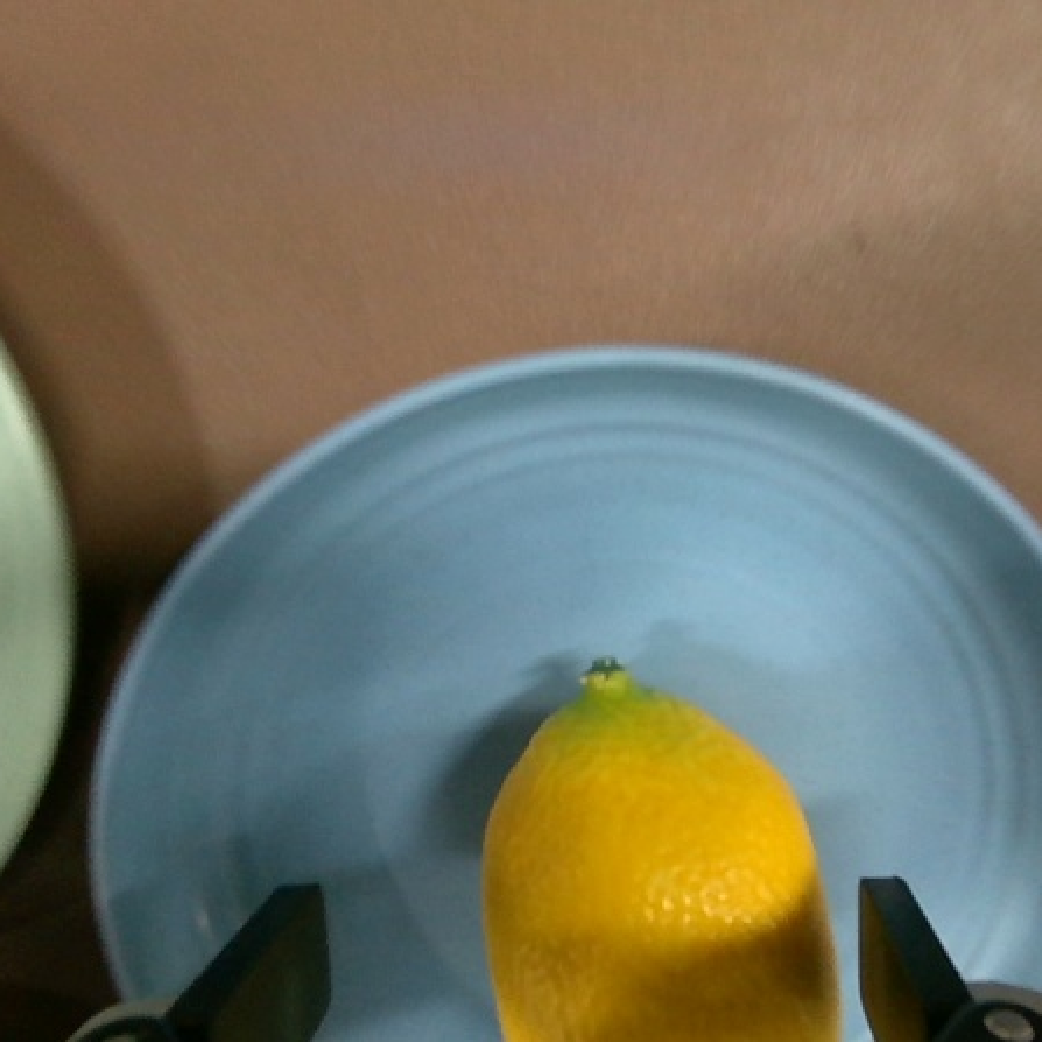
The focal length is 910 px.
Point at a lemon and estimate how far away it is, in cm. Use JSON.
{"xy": [658, 931], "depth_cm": 13.0}
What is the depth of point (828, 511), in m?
0.169
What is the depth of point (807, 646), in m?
0.179
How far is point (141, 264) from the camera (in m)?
0.166
